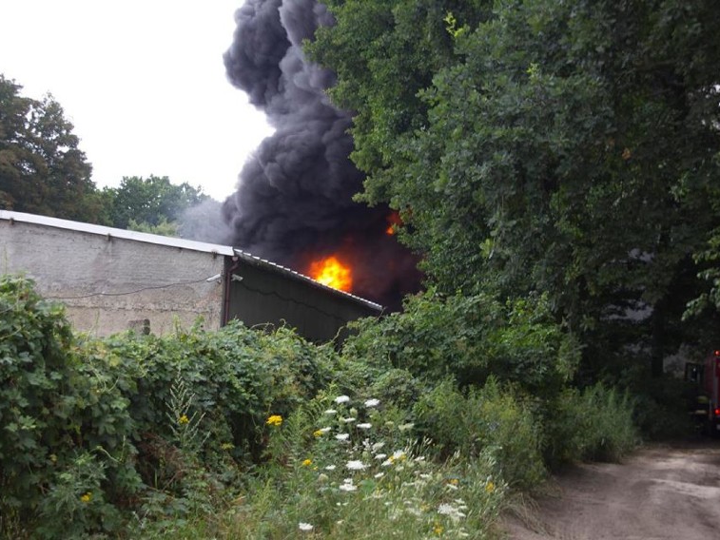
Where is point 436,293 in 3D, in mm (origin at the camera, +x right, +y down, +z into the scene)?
(1303, 399, 13652)

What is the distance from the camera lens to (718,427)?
82.7 ft

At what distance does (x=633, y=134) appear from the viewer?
1117 centimetres

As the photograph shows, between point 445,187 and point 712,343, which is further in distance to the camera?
point 712,343

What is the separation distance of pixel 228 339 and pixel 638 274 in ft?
25.0

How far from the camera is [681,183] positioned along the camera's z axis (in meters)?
10.9

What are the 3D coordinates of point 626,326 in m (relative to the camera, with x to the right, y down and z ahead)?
(8.85, 1.88, 26.50)

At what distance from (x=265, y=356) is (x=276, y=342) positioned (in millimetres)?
779

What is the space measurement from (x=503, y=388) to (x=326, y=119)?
21.4 m

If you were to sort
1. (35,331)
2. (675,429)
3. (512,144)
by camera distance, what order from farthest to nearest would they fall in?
(675,429), (512,144), (35,331)

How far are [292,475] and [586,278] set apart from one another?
26.3 ft

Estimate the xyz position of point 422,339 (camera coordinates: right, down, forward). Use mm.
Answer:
(928, 1033, 11784)

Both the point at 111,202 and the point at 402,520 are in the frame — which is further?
the point at 111,202

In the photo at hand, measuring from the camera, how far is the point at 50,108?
134 feet

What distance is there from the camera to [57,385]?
4522 mm

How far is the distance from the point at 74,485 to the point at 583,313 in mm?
11167

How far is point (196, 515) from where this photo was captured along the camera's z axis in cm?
513

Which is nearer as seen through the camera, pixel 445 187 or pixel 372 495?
pixel 372 495

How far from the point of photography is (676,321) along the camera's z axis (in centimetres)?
2614

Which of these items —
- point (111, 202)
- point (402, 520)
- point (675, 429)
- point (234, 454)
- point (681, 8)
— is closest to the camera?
point (402, 520)

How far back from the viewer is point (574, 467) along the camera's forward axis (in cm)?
1289

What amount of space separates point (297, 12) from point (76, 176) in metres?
17.7

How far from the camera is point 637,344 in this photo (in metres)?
27.1
